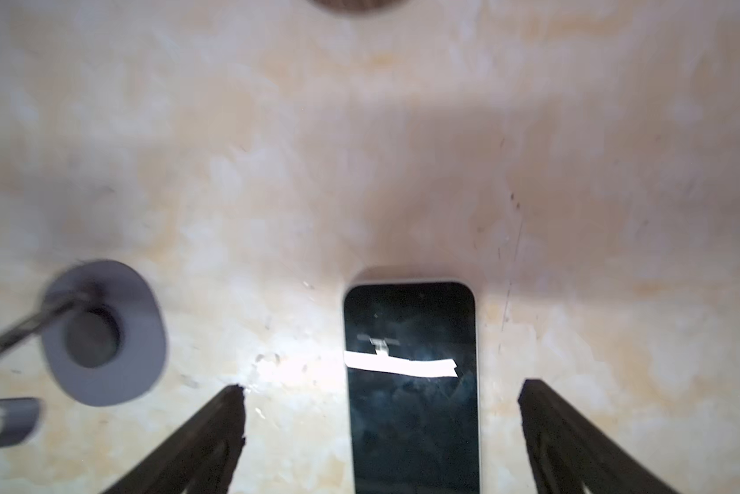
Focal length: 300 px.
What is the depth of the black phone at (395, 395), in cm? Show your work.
True span ≈ 7.2 cm
Edges: (349, 397), (477, 394)
Span in the image = √((477 − 349)² + (397 − 394)²) = 128 px
Depth = focal length × true span ÷ span in the image = 300 × 7.2 ÷ 128 = 16.9 cm
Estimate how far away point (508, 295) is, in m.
0.161
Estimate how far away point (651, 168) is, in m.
0.151
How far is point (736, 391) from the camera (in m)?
0.155
